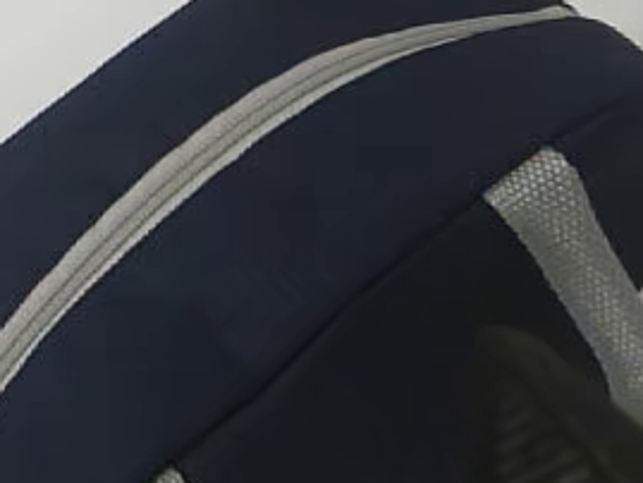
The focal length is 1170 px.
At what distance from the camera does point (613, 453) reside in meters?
0.10

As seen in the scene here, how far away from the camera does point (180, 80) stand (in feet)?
1.04

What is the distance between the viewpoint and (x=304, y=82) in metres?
0.30

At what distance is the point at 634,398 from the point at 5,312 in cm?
15.9

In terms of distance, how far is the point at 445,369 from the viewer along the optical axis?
11.10 inches

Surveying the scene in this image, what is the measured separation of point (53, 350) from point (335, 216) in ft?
0.25

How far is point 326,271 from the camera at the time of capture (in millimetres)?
270

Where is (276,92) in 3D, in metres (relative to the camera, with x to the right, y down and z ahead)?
(-0.012, -0.039, 0.305)

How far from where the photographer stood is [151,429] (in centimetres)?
26.2

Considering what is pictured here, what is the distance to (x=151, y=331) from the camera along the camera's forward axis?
274mm

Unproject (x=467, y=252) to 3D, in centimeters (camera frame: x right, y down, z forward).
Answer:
(3.3, 0.2, 27.5)

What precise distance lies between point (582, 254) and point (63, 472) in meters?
0.13

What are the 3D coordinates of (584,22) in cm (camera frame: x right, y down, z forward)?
(7.1, -6.0, 32.4)

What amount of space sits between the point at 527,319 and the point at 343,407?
5.1cm

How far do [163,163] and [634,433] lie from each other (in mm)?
215

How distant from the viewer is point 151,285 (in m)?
0.28

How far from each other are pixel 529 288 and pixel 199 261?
0.08m

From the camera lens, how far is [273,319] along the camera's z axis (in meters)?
0.27
